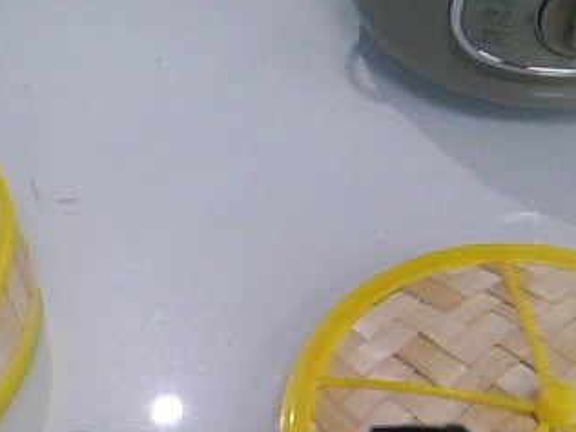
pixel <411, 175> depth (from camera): 51.0 cm
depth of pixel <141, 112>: 55.4 cm
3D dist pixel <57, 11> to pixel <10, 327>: 30.4 cm
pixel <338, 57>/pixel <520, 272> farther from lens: pixel <338, 57>
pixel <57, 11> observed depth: 63.1 cm
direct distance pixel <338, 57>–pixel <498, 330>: 25.1 cm
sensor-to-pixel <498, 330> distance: 39.7 cm
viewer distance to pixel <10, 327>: 39.8 cm
